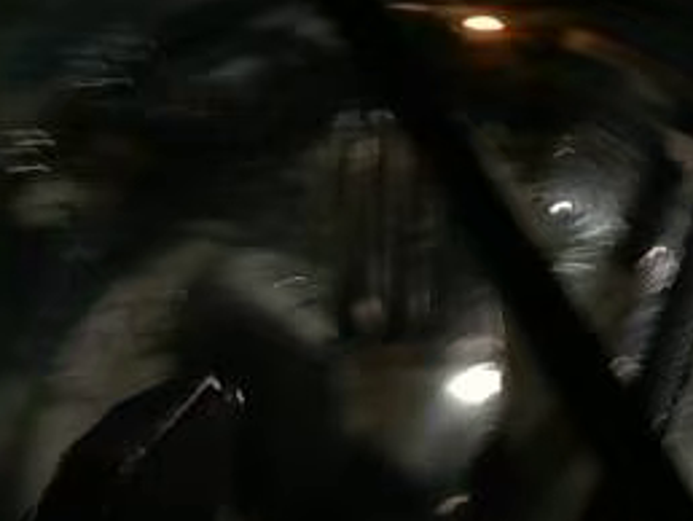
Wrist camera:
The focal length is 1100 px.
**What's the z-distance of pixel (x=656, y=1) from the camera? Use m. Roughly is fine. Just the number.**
0.16

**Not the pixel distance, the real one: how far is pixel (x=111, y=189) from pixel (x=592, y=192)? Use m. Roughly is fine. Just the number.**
0.07

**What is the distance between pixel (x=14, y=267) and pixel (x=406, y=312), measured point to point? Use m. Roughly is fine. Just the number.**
0.06

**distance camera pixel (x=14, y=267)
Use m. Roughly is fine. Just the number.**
0.16

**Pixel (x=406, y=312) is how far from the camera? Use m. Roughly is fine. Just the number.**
0.16

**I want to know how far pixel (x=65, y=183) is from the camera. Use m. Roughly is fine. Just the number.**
0.17

